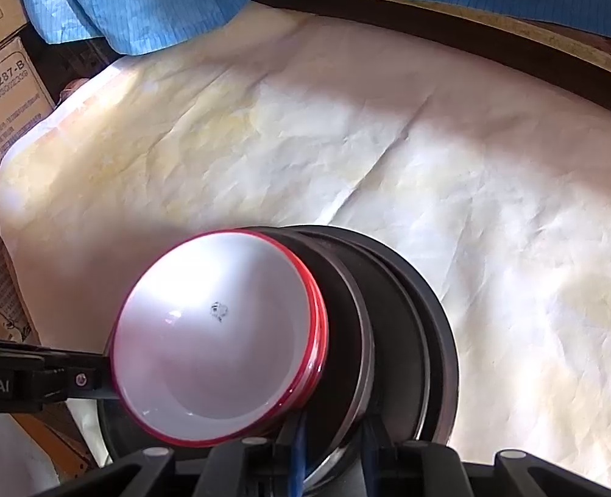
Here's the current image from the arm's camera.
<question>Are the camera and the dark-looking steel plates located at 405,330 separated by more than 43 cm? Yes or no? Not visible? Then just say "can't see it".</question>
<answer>No</answer>
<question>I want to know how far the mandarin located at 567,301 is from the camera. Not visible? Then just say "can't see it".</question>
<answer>can't see it</answer>
